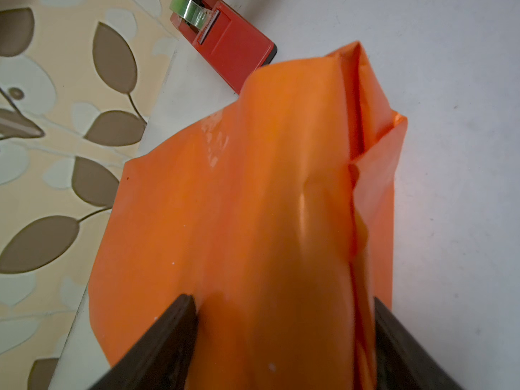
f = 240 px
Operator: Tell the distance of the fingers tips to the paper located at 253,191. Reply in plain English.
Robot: I estimate 4.8 cm.
